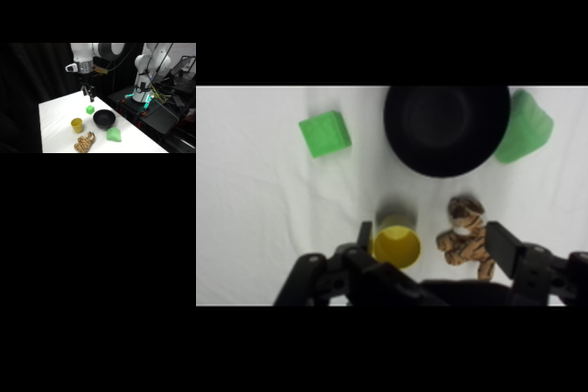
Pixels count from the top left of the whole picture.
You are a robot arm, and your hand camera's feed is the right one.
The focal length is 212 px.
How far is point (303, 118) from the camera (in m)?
0.359
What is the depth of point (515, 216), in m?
0.406
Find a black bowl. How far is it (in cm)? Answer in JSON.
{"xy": [447, 126], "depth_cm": 35.4}
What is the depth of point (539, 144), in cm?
32.2
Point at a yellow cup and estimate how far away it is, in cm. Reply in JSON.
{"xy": [396, 247], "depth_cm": 39.5}
